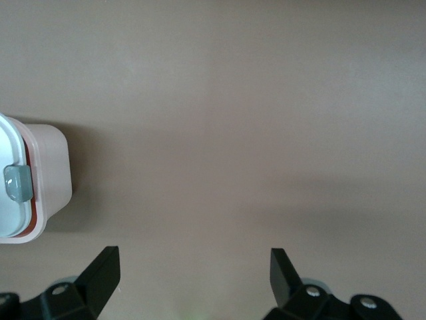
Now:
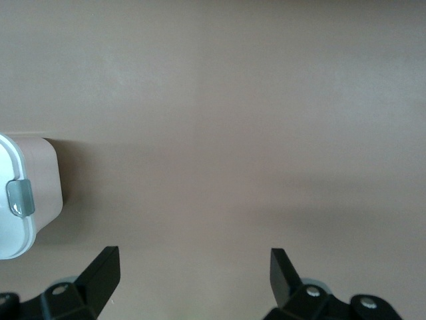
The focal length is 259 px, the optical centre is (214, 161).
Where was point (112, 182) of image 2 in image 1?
[122, 170]
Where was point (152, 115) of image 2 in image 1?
[163, 103]
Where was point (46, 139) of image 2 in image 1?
[57, 126]
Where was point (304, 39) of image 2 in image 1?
[319, 29]
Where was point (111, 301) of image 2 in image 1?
[118, 289]
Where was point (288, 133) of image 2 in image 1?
[300, 125]
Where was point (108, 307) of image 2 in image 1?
[115, 294]
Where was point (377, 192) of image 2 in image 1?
[388, 186]
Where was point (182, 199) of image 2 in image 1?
[191, 189]
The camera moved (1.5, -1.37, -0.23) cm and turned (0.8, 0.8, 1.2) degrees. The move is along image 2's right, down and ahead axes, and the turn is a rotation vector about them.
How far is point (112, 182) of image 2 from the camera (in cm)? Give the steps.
In image 1: (122, 170)
Lens distortion: small
Corrected for the turn = (122, 170) rotated by (-0.8, -0.8, -1.2) degrees = (118, 176)
Disparity in x = 118 - 112 = 6 px, too small to triangulate
Depth by eye ≈ 59.5 cm
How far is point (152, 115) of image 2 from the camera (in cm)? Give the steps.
In image 1: (163, 103)
Lens distortion: small
Corrected for the turn = (163, 103) rotated by (-0.8, -0.8, -1.2) degrees = (158, 108)
Disparity in y = 108 - 115 = -7 px, too small to triangulate
Depth by eye ≈ 56.7 cm
